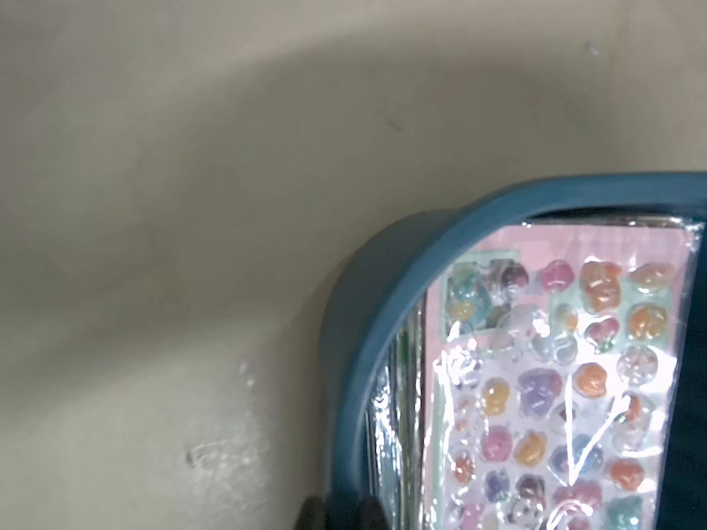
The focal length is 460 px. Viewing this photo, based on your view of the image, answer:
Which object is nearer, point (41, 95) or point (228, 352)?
point (41, 95)

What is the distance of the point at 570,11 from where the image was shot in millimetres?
154

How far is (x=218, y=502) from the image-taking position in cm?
15.1

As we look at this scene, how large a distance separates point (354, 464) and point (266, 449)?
0.242 feet

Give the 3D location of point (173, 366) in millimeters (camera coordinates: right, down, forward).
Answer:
(-55, 29, 139)

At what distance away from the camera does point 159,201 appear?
130 millimetres

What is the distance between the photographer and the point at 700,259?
15.3cm

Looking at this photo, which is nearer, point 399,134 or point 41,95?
point 41,95

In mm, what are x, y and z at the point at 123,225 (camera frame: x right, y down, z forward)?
(-65, -11, 128)

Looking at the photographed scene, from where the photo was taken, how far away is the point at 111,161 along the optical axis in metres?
0.125

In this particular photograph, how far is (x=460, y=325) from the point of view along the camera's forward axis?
124 mm

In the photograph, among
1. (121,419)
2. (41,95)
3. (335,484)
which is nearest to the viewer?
(335,484)

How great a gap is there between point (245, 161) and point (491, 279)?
0.251 ft

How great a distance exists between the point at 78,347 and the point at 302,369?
0.066 m

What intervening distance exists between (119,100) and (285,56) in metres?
0.047

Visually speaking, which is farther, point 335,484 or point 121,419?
point 121,419

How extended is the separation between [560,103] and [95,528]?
199 mm

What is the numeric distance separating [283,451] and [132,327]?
0.061 metres

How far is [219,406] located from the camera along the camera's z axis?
5.71 inches

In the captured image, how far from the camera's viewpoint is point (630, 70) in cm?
16.4

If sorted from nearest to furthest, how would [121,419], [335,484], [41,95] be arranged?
[335,484], [41,95], [121,419]

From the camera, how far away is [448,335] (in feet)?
0.406

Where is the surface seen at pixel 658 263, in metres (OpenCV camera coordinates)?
(0.088, 0.000, 0.135)
